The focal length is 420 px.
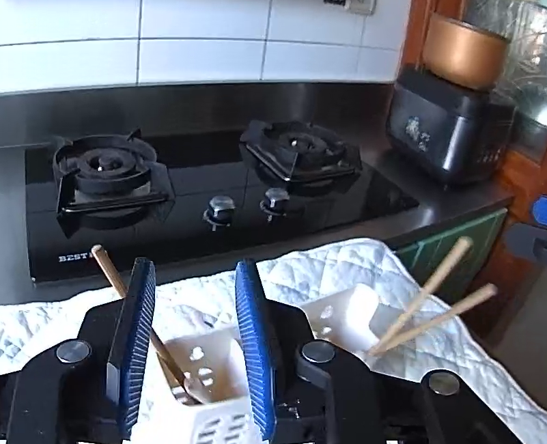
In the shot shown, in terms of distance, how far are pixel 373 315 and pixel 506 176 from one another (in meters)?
0.905

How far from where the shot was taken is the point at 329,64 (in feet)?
3.737

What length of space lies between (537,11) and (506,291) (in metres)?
0.785

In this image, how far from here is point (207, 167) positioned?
85.2 centimetres

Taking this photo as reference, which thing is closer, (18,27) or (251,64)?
(18,27)

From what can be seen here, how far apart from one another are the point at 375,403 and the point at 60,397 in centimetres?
5.7

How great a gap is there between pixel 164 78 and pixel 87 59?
191 mm

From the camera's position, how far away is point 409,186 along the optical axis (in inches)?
36.84

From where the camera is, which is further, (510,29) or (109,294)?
(510,29)

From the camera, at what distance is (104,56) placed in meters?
0.816

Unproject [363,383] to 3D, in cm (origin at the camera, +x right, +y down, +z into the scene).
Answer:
(1.8, 3.2, 7.7)

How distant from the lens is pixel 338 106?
1.197 metres

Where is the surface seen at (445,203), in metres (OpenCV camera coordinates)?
(0.394, -0.032, 0.904)

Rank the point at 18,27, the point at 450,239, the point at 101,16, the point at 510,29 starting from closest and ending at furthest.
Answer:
the point at 18,27 → the point at 101,16 → the point at 450,239 → the point at 510,29

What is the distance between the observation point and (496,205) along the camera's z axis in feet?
3.202

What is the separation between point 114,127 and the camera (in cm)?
89.5

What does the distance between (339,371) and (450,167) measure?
37.66 inches

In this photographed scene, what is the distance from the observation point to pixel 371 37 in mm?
1162

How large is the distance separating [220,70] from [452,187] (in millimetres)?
643

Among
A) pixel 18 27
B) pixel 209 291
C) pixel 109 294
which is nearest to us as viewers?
pixel 109 294

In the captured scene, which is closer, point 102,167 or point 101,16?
point 102,167

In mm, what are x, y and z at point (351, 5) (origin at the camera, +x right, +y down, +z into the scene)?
(241, -593, 1061)

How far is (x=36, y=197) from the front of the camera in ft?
2.123
